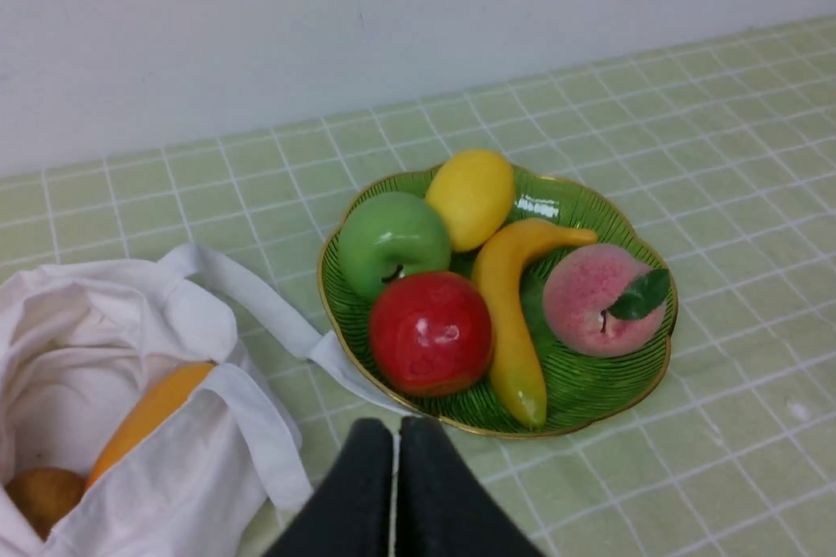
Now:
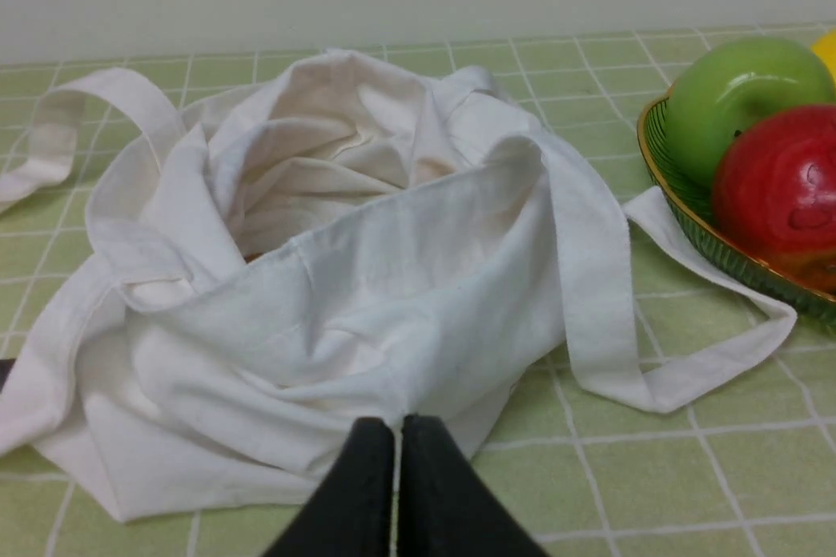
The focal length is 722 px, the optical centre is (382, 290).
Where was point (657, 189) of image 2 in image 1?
[331, 333]
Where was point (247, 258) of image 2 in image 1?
[17, 454]
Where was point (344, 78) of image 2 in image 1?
[70, 291]
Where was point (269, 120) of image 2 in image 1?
[11, 347]
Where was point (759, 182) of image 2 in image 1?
[391, 341]
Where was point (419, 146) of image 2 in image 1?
[145, 342]
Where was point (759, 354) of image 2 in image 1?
hidden
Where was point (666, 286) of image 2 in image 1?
[351, 396]
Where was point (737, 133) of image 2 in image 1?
[383, 280]
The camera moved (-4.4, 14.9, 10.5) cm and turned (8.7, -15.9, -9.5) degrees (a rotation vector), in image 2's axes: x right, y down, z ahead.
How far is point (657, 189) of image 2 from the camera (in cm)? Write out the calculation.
Same point in image 1: (331, 333)
Lens distortion: small
Without the rotation = (331, 333) rotated by (-8.7, 15.9, 9.5) degrees = (518, 455)
Disparity in y = 455 - 189 = 266 px
Pixels from centre = 455 - 290 = 165 px
Depth = (focal length · move down - pixels from centre · move ahead) / disparity = (722 · 14.9 - 165 · 10.5) / 266 = (10757.8 - 1732.5) / 266 = 9025.3 / 266 = 33.9 cm
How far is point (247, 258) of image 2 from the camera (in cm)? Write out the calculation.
Same point in image 1: (17, 454)
Lens distortion: small
Without the rotation = (17, 454) rotated by (-8.7, 15.9, 9.5) degrees = (205, 508)
Disparity in y = 508 - 258 = 250 px
Pixels from centre = 508 - 290 = 218 px
Depth = (focal length · move down - pixels from centre · move ahead) / disparity = (722 · 14.9 - 218 · 10.5) / 250 = (10757.8 - 2289) / 250 = 8468.8 / 250 = 33.9 cm
